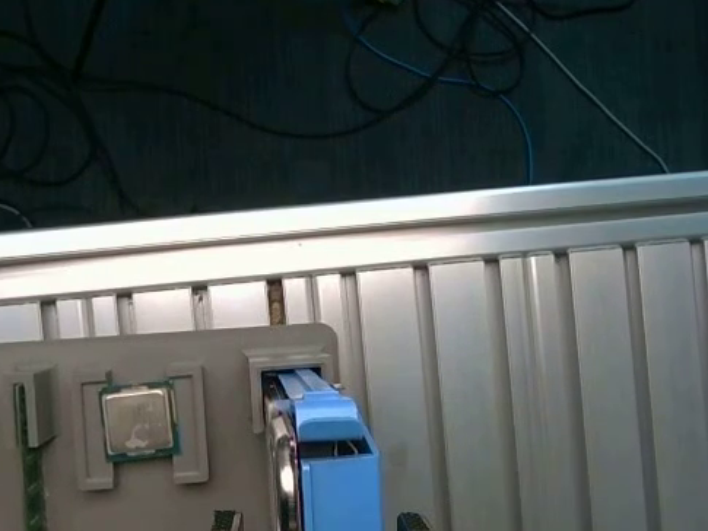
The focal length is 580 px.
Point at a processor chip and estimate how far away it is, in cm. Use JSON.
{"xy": [139, 410], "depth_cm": 28.6}
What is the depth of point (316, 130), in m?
1.138
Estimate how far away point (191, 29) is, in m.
1.124
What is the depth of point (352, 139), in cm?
114.2
